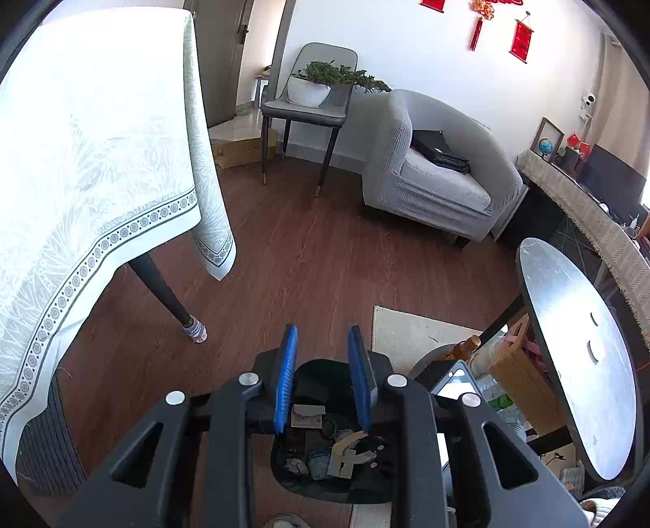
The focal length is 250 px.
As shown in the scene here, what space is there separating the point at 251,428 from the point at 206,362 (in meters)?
0.625

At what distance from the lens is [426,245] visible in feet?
3.858

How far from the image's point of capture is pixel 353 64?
1.053 meters

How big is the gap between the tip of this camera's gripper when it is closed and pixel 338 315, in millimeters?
670

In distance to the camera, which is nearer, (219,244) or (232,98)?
(219,244)

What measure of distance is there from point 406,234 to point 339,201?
15.41 inches

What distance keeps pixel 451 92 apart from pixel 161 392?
1.943m

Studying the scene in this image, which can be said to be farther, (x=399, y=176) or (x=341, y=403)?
(x=399, y=176)

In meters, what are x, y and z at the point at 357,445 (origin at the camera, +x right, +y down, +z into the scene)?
(0.044, 0.227, 0.260)

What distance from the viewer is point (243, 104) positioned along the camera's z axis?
2254 millimetres

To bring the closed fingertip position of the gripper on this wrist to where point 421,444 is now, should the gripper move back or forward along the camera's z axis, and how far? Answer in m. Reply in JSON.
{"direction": "back", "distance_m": 0.081}

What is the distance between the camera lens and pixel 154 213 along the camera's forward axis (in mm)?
234

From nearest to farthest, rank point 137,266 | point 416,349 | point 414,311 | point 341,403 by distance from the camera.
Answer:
point 137,266
point 341,403
point 416,349
point 414,311

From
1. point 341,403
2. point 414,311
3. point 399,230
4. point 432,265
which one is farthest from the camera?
point 399,230

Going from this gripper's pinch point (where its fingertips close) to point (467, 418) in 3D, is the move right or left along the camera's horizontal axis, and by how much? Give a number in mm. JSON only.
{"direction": "right", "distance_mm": 45}

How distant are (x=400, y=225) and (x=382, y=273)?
42.0 cm

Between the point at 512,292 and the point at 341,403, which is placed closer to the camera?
the point at 341,403

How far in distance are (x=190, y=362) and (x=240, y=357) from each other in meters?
0.144

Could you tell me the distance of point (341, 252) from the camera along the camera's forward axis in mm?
1006

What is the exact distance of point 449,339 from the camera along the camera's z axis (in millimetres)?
796

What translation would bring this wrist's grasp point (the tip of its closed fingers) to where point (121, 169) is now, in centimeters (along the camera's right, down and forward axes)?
(-20.0, -13.3, 4.2)

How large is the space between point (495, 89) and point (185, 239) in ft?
6.313

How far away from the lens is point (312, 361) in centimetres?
37.0

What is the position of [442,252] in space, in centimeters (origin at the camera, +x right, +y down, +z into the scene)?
(61.3, -8.6, 117.3)

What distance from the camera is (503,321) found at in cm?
46.5

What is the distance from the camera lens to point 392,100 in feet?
2.967

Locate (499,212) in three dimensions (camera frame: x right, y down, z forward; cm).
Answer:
(86.1, -27.5, 96.8)
